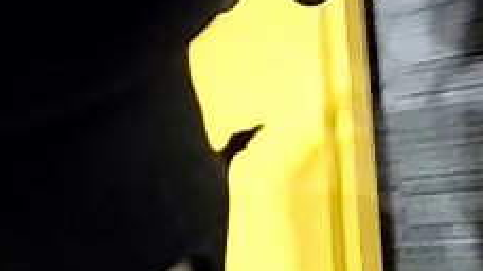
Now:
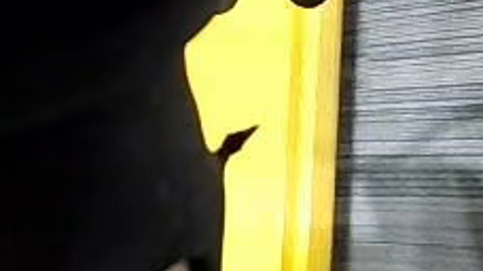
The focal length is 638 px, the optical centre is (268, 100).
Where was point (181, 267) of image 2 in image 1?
on the gripper
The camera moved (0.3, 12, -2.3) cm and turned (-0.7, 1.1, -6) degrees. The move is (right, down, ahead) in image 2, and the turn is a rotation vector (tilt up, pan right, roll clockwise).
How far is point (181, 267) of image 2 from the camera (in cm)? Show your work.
In image 1: it moves with the camera, so can't triangulate
Depth ≈ 7.1 cm
